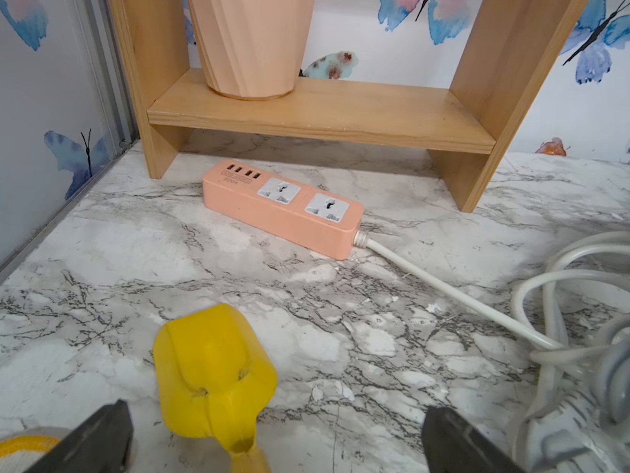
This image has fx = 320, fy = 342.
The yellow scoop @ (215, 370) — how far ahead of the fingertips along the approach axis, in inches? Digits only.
2.7

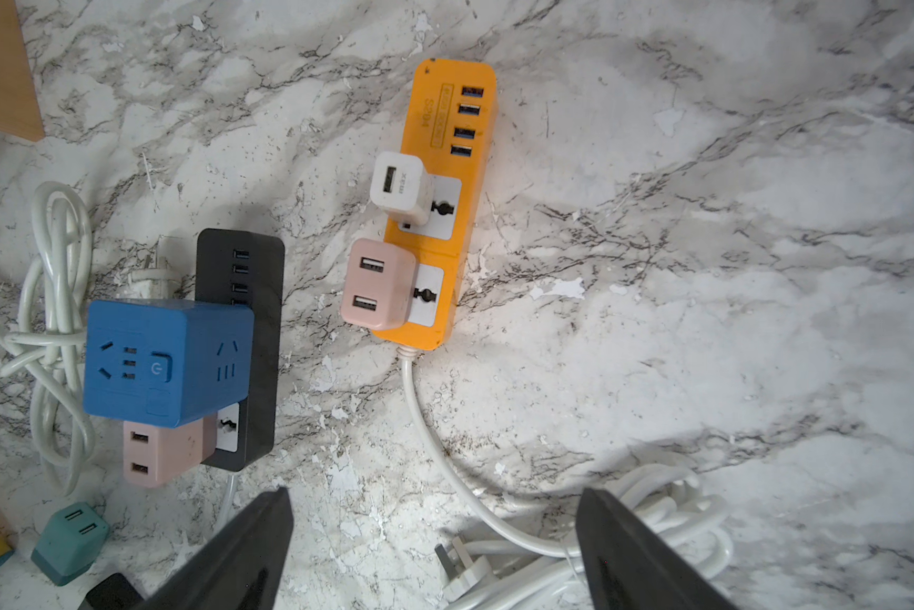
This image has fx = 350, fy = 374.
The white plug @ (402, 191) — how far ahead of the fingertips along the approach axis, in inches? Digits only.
4.9

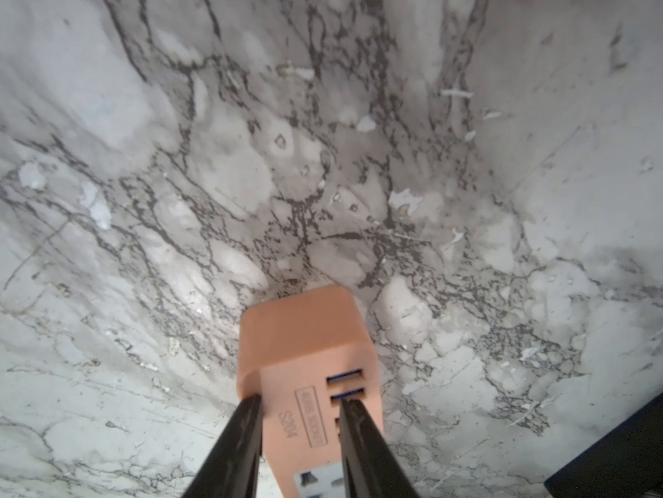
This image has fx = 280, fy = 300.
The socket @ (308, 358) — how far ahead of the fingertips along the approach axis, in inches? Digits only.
0.2

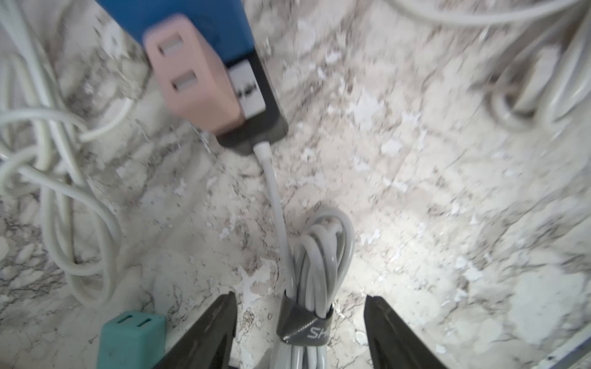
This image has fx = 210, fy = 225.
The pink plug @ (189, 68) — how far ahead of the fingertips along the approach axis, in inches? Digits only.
2.0

